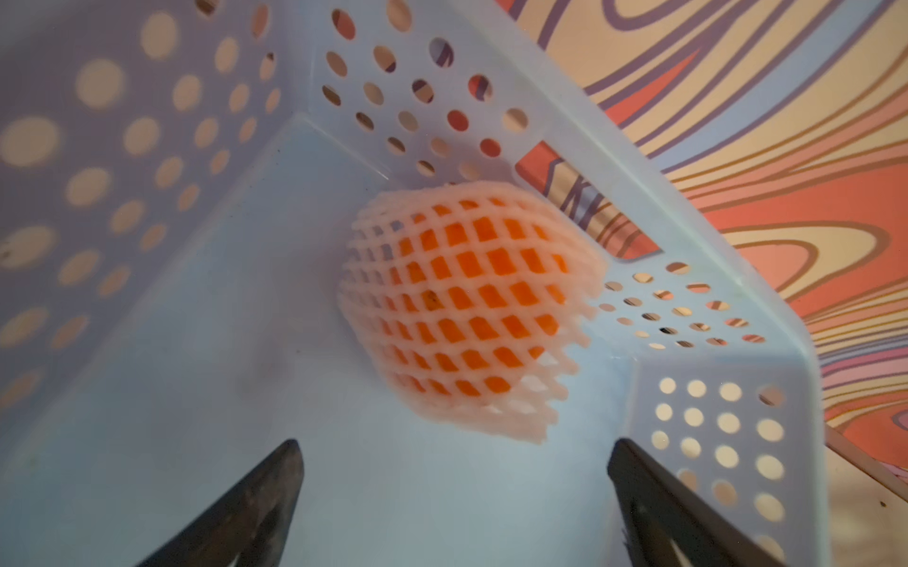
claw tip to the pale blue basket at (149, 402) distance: 10.0 centimetres
